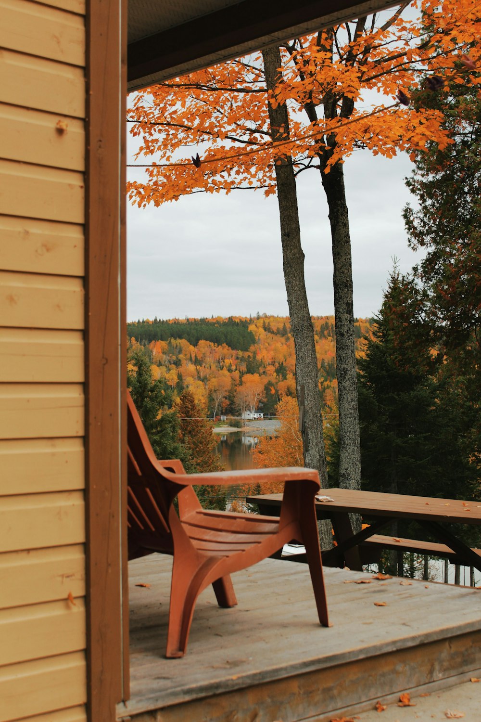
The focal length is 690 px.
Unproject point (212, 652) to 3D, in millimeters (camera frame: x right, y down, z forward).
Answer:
(-87, 901, 2133)

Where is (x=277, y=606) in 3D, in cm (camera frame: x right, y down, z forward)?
(15, 96, 270)

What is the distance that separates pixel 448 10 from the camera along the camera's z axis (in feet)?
21.6

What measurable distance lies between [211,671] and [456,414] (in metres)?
17.9

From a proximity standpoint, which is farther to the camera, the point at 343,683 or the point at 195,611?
the point at 195,611

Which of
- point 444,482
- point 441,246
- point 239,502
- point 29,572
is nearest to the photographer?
point 29,572

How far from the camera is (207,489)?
29625mm

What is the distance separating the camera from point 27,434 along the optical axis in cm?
168

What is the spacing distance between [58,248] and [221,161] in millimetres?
6523

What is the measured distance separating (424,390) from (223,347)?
24627mm

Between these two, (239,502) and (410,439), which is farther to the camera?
(239,502)

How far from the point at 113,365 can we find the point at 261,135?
7.23 m

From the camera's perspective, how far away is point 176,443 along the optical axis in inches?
1007

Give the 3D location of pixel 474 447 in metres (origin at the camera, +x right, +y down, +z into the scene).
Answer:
(5.83, 2.15, 17.16)

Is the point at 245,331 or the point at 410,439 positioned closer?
the point at 410,439

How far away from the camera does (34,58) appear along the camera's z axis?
5.62ft

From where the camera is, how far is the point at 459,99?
1427 centimetres

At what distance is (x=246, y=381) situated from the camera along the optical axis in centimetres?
4325

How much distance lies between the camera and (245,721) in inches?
76.7

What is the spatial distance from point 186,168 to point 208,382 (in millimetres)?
36018

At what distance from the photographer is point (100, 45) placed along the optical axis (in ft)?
5.93

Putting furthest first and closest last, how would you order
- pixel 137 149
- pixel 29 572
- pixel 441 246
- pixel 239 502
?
pixel 239 502
pixel 441 246
pixel 137 149
pixel 29 572

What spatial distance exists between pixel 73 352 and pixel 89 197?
40cm
